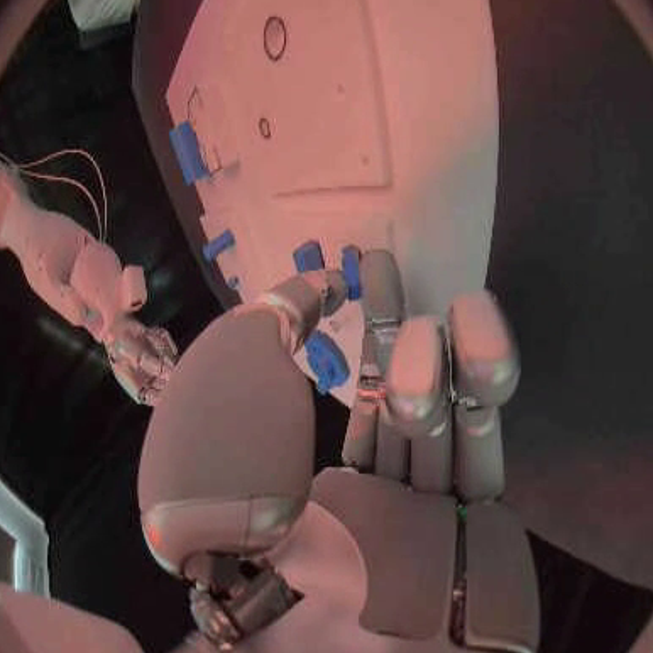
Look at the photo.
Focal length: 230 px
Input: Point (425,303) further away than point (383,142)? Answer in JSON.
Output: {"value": true}
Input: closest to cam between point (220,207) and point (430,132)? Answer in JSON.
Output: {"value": "point (430,132)"}
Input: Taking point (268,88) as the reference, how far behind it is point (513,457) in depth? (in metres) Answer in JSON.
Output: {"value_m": 0.025}
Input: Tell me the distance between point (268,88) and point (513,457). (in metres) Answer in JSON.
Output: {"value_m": 0.299}
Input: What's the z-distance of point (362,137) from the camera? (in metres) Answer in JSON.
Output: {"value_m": 0.108}
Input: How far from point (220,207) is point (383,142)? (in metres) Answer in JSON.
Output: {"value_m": 0.228}
